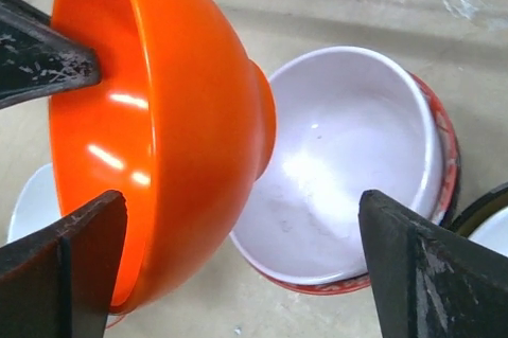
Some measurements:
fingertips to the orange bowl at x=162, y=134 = 5.6 cm
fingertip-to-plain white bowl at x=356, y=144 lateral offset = right by 6.0 cm
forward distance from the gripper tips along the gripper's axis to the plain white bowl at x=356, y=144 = 7.5 cm
